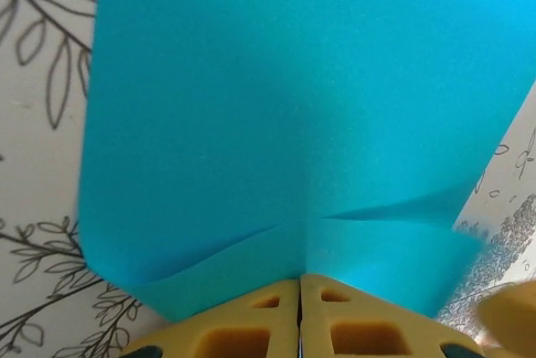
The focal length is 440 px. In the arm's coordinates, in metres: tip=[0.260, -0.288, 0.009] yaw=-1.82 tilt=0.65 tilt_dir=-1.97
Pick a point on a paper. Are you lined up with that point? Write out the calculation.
Paper: at (303, 61)
Where the gripper would land if lowered vertically: (294, 292)
Gap right in the image ~ 0.002 m
Gap up in the image ~ 0.053 m
Image right, in the arm's axes = (cos(yaw), sin(yaw)) = (cos(-1.82), sin(-1.82)) = (-0.247, -0.969)
Image up, in the arm's axes = (-sin(yaw), cos(yaw)) = (0.969, -0.247)
Move = gap right * image right + gap up * image up = 0.002 * (-0.247, -0.969) + 0.053 * (0.969, -0.247) = (0.051, -0.015) m
Target = tip + move = (0.260, -0.288) + (0.051, -0.015) = (0.311, -0.303) m
Length of the move = sqrt(0.051**2 + (-0.015)**2) = 0.053 m
Lined up (within 0.02 m)? 0.053 >= 0.02, so no
